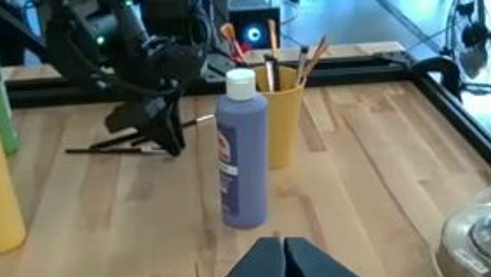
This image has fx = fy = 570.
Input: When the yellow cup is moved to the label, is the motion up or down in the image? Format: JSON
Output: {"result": "down"}
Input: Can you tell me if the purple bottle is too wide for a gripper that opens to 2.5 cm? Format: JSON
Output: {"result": true}
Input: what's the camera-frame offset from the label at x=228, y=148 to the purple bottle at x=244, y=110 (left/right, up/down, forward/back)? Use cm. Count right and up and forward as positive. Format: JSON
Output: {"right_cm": 1.5, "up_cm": 3.4, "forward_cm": -2.7}
